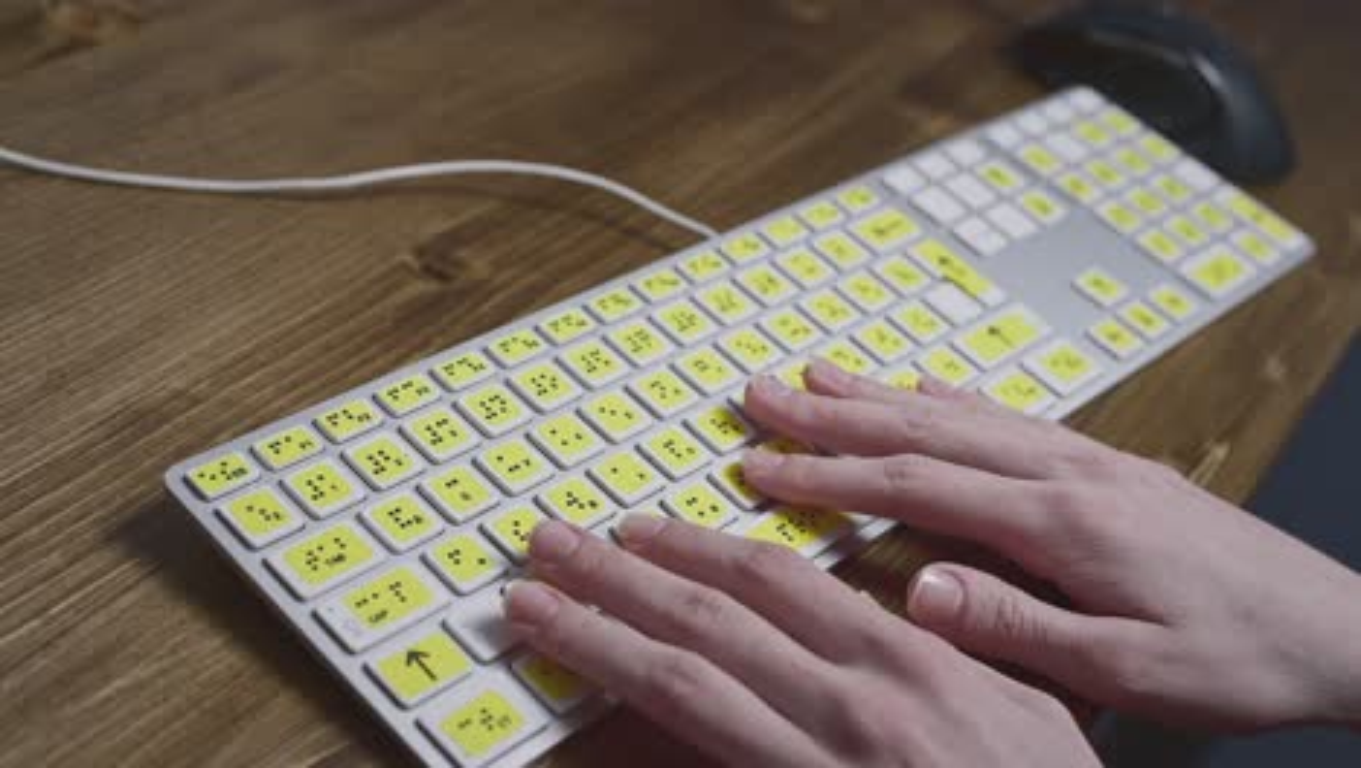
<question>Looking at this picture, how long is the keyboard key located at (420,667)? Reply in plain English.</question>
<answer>The longest measurement of the keyboard key located at (420,667) is around 0.8 in.</answer>
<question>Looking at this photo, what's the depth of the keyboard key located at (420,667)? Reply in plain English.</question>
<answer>The camera's distance to the keyboard key located at (420,667) comes out to 18.7 in.</answer>
